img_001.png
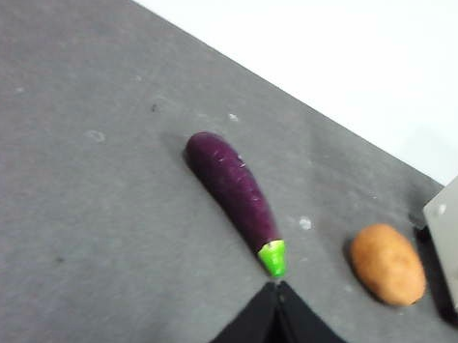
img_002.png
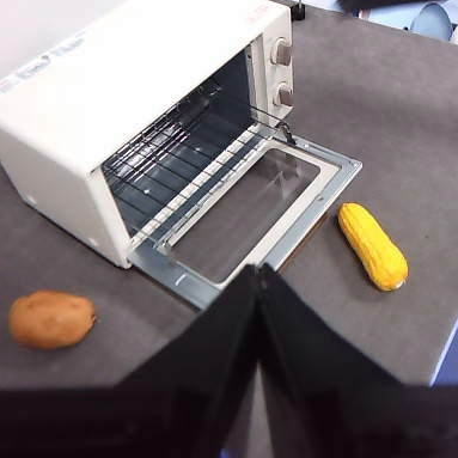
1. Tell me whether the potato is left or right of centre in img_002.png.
Left
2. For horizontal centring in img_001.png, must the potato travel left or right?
Left
